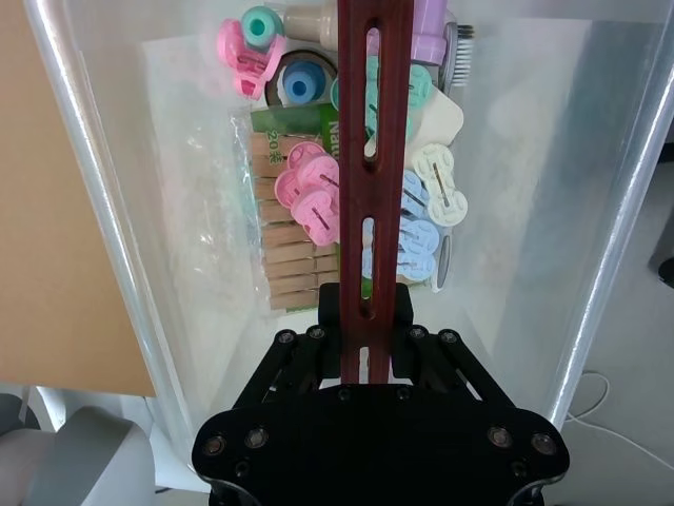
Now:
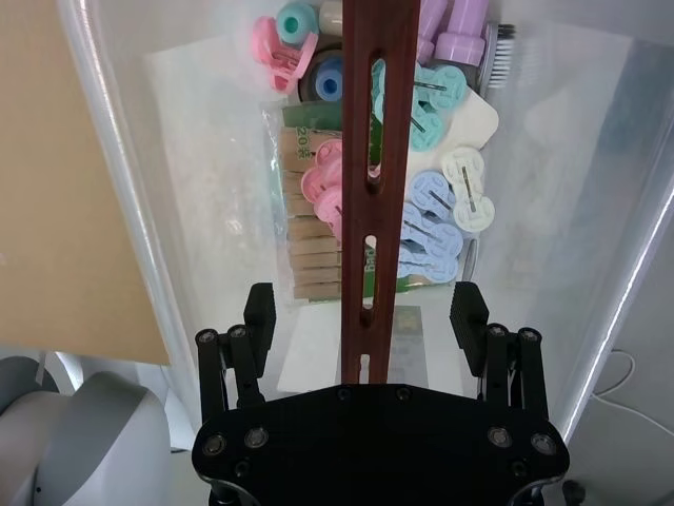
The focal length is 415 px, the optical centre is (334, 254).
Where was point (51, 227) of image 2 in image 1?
[44, 263]
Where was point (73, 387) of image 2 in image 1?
[53, 426]
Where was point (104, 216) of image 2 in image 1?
[97, 252]
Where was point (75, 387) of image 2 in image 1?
[56, 426]
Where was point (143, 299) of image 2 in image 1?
[132, 331]
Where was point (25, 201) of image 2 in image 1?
[20, 240]
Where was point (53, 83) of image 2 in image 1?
[53, 132]
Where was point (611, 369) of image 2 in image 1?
[587, 390]
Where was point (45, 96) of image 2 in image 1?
[46, 143]
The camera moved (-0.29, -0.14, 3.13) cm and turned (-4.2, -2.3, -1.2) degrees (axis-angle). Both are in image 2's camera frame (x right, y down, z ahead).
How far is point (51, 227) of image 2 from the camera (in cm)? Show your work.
Match in image 1: (44, 263)
Lens distortion: small
Corrected for the turn = (44, 263) rotated by (4.2, 2.3, 1.2) degrees = (68, 227)
Parallax in x = 68 - 51 = 17 px
Pixels from centre = 68 - 334 = -266 px
Depth = (focal length * move right - pixels from centre * move ahead) / parallax = (415 * (-0.29) - (-266) * 3.13) / 17 = (-120.35 - (-832.58)) / 17 = 712.23 / 17 = 41.9 cm
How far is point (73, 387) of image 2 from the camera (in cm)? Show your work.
Match in image 1: (53, 426)
Lens distortion: small
Corrected for the turn = (53, 426) rotated by (4.2, 2.3, 1.2) degrees = (81, 382)
Parallax in x = 81 - 73 = 8 px, too small to triangulate
Estimated depth: about 75.6 cm
